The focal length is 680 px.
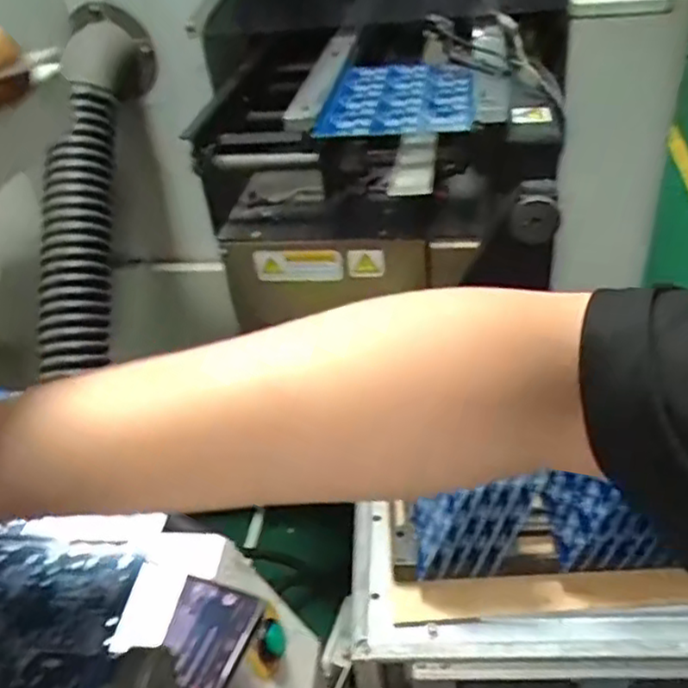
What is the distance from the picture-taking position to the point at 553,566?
616mm

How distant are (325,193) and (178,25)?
0.280 m

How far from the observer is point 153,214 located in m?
1.014

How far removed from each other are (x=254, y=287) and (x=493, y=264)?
0.288 m

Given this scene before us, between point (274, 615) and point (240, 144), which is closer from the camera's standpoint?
point (274, 615)

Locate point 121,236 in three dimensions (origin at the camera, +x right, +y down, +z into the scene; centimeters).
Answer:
(-36.1, -17.4, 110.8)

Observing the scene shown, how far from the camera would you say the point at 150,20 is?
0.848 m

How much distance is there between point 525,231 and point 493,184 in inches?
4.22

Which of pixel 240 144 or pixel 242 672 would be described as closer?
pixel 242 672

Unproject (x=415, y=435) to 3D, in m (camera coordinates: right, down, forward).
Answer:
(0.027, 0.035, 0.258)

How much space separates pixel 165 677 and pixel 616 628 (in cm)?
44.7

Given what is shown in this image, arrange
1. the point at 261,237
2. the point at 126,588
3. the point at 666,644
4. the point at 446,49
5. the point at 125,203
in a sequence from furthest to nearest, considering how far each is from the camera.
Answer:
the point at 125,203, the point at 261,237, the point at 446,49, the point at 666,644, the point at 126,588

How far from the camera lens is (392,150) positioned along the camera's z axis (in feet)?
2.308

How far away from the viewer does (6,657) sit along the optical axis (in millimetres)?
253

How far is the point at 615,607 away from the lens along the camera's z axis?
60.1 cm

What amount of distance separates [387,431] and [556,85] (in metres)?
0.628

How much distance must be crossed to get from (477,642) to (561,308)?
414mm

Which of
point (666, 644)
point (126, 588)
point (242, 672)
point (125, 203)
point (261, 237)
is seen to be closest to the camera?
point (126, 588)

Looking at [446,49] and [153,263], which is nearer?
[446,49]

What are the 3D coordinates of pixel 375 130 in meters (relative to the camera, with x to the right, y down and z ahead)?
(0.028, -0.188, 0.603)

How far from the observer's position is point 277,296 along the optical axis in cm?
83.9

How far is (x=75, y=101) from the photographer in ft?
2.633

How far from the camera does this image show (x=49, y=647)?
254mm
